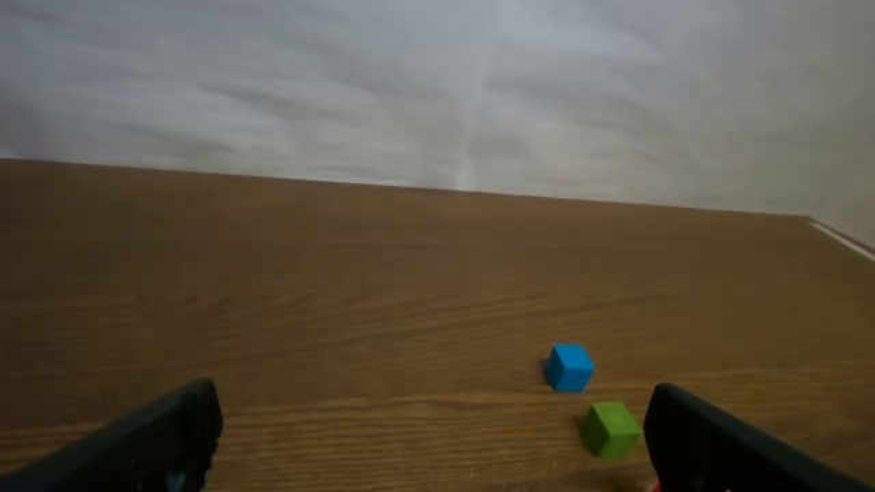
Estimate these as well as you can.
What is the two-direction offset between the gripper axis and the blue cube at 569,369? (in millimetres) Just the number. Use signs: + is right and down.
[+98, +165]
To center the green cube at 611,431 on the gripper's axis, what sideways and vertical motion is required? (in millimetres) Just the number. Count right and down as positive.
[+114, +168]
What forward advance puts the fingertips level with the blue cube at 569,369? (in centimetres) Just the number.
20.1
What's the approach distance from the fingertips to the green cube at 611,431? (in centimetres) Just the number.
14.6
